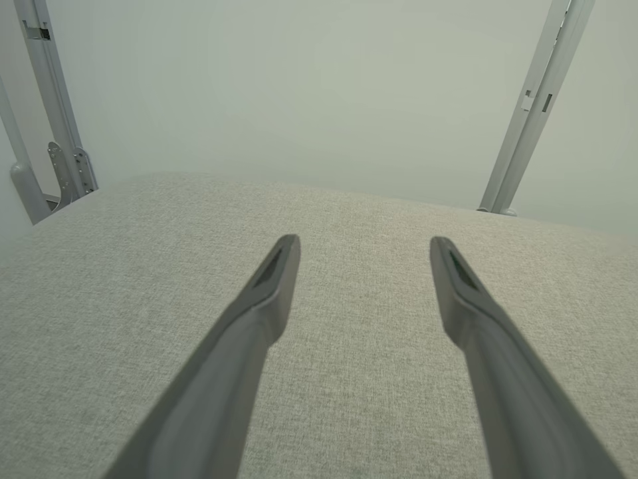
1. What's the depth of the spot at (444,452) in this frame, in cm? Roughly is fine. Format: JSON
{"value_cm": 18}
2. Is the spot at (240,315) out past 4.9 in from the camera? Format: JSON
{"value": false}
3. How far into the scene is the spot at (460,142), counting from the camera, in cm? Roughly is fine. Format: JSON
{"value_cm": 65}
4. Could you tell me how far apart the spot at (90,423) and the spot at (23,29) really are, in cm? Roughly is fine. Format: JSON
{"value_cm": 88}
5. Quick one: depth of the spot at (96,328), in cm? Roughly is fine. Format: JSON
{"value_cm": 24}
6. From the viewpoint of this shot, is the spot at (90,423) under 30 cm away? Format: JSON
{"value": true}
